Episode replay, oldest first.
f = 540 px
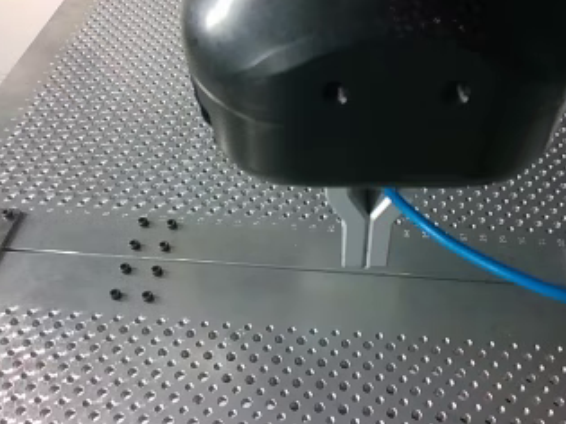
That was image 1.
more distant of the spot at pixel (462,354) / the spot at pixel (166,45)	spot at pixel (166,45)
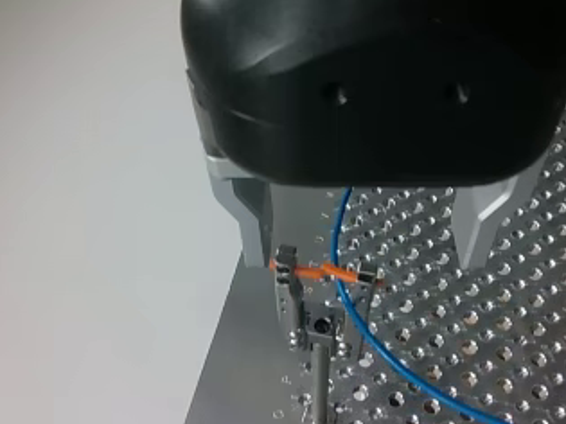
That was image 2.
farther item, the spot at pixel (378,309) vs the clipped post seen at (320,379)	spot at pixel (378,309)
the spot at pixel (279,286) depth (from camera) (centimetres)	18
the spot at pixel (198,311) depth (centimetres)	35
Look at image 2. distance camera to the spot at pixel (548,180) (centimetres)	39
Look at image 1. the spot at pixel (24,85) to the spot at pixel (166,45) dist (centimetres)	20
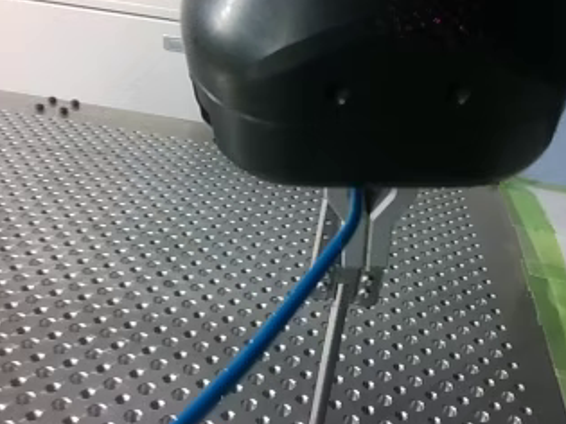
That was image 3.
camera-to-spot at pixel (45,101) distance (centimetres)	72
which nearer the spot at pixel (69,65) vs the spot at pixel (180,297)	spot at pixel (180,297)
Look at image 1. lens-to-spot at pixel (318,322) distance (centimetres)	50
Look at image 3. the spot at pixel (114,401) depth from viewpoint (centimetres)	31
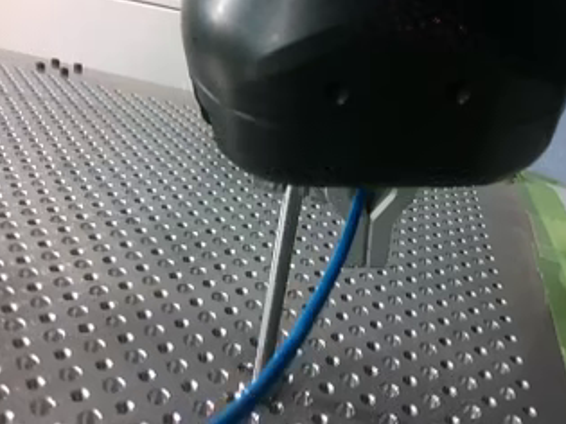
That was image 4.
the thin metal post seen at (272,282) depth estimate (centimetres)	22
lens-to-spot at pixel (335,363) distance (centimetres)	28
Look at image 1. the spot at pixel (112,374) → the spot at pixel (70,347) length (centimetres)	5
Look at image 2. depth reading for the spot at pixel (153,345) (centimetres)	33
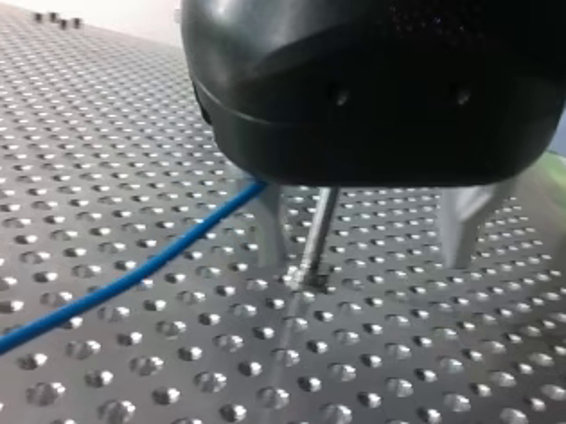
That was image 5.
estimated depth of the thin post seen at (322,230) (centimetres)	23
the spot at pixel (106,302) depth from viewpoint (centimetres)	19
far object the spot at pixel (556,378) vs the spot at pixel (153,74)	spot at pixel (153,74)
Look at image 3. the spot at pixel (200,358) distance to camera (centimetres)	35
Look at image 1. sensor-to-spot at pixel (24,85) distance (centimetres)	76
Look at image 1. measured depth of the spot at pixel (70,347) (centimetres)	50
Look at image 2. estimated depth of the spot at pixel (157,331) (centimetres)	34
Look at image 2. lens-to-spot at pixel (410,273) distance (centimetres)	35
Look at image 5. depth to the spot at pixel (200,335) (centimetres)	19
